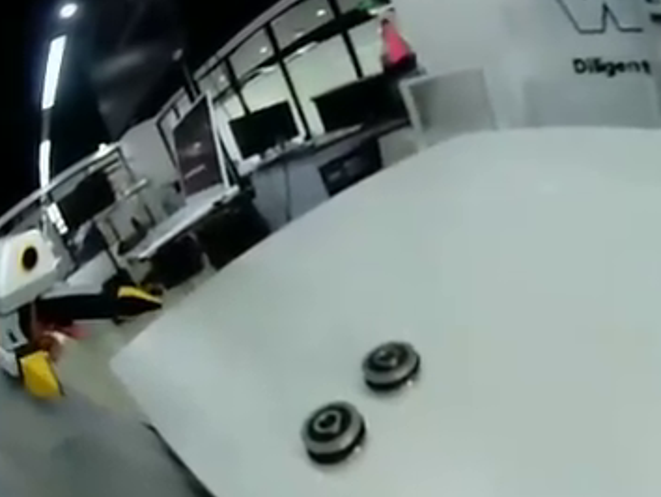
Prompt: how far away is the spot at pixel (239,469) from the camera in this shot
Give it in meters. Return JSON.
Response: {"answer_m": 0.25}

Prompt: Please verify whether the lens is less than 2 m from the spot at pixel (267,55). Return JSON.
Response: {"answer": false}

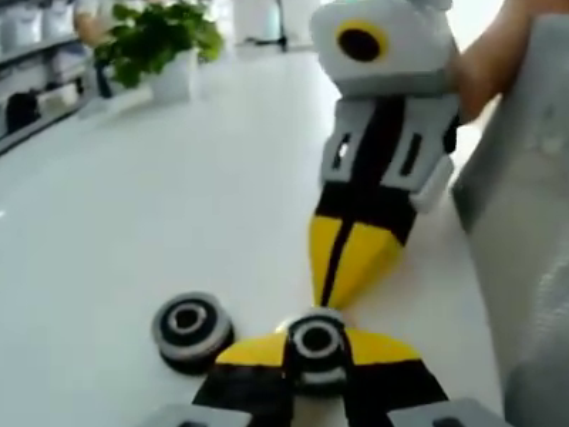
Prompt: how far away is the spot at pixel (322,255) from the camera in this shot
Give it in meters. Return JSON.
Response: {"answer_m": 0.15}

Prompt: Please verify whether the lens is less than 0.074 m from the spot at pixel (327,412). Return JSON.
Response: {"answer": false}

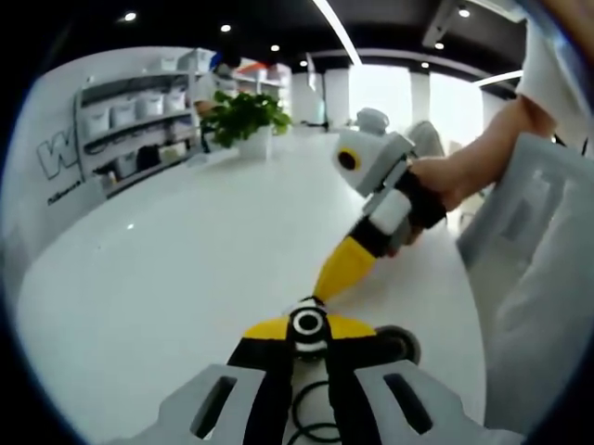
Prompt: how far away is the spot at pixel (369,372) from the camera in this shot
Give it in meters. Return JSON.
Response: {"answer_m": 0.05}

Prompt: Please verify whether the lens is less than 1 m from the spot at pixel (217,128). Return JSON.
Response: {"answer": true}

